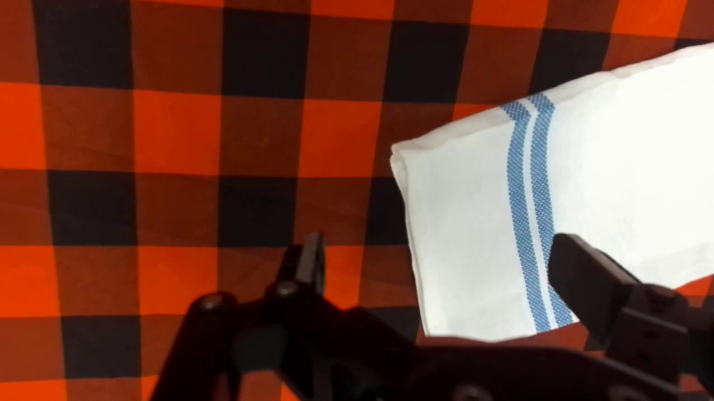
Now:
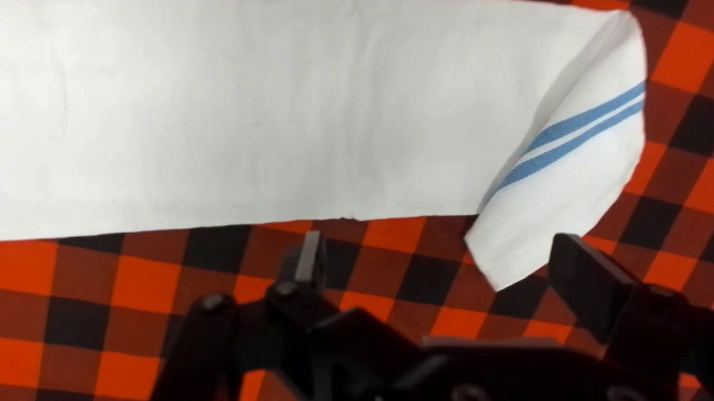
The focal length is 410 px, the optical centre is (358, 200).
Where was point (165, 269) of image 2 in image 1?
hidden
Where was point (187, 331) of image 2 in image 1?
on the gripper
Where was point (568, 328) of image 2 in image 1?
hidden
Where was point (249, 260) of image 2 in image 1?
hidden
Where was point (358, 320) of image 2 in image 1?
on the gripper
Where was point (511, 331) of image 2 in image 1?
hidden
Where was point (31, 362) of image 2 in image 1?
out of view
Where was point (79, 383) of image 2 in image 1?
out of view
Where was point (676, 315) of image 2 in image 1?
on the gripper
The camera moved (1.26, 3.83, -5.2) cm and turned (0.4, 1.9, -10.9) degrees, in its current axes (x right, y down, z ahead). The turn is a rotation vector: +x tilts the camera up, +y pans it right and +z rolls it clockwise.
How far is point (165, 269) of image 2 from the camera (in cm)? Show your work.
Match in image 1: hidden, so can't triangulate
Depth by eye ≈ 29.1 cm
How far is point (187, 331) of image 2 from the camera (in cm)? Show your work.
Match in image 1: it moves with the camera, so can't triangulate
Depth by eye ≈ 9.6 cm
